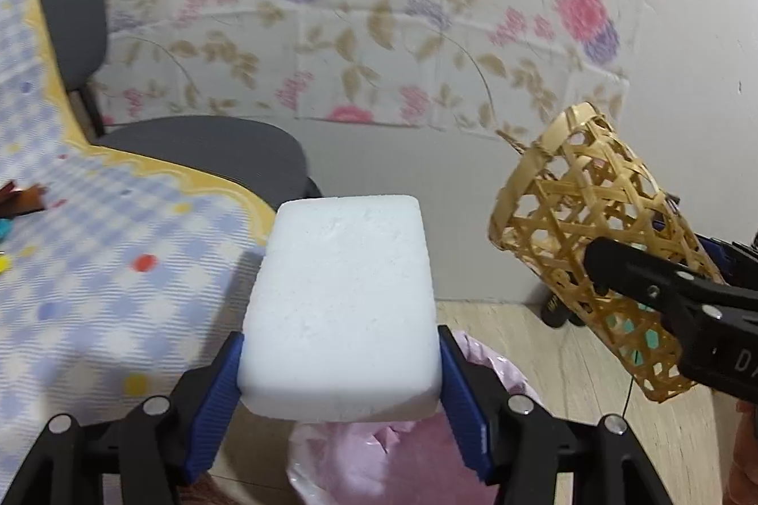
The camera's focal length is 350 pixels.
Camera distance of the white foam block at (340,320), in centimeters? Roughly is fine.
The depth is 11 cm.
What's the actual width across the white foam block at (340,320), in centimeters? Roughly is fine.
Approximately 7 cm.
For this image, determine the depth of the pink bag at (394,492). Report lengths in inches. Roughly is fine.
Around 14 in.
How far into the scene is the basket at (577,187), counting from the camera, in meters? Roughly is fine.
Roughly 0.12 m from the viewpoint.
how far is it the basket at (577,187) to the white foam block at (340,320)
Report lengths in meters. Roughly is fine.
Just about 0.11 m.
